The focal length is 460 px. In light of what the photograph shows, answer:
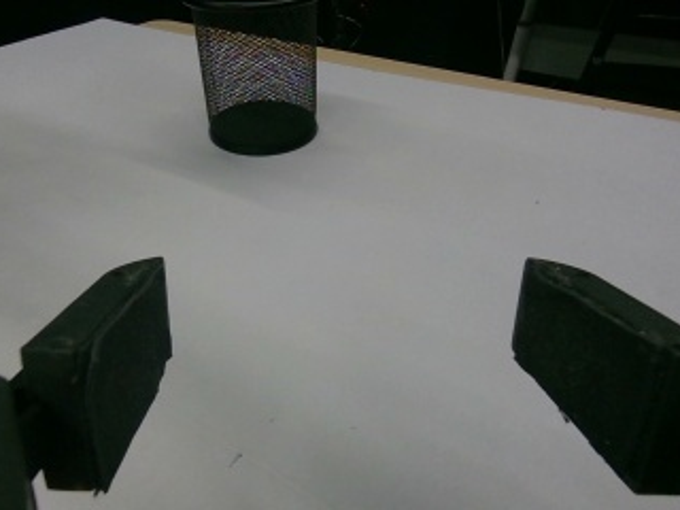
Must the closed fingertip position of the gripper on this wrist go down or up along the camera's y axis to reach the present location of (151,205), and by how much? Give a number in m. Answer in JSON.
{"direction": "up", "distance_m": 0.037}

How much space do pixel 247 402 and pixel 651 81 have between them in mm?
1192

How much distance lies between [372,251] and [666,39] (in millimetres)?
1551

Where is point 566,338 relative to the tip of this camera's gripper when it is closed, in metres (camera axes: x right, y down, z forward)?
(0.041, 0.009, -0.028)

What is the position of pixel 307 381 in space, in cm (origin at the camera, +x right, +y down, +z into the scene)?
(-1.4, 5.2, 18.9)

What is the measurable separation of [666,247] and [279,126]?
0.784 feet

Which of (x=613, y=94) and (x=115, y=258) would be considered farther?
(x=613, y=94)

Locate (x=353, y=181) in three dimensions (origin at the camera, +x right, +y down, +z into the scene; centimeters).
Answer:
(0.8, -4.8, 30.3)

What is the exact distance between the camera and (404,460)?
16.6 centimetres

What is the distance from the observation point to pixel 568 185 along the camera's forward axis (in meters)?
0.307

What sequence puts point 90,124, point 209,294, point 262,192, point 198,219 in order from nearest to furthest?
point 209,294 < point 198,219 < point 262,192 < point 90,124

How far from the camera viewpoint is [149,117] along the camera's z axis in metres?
0.367

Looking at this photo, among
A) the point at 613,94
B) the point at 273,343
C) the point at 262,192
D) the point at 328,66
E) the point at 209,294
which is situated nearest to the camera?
the point at 273,343

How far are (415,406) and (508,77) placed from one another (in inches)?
66.03

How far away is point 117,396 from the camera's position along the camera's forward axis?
0.069 meters

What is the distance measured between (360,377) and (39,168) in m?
0.267

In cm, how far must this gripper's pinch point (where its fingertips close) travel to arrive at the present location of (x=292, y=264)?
13.1

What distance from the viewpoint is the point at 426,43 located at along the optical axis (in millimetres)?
1785

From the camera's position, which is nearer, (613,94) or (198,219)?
(198,219)

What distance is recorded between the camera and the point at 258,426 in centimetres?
17.3

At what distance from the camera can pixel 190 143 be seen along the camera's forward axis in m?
0.336

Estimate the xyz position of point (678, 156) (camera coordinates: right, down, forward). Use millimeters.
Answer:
(235, -69, 341)

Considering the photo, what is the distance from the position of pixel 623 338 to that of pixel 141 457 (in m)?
0.156

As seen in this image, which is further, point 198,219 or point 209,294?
point 198,219

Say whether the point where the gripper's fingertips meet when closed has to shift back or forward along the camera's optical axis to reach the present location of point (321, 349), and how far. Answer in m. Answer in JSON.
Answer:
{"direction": "forward", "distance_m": 0.088}

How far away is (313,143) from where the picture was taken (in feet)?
1.119

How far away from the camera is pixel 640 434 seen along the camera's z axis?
0.071m
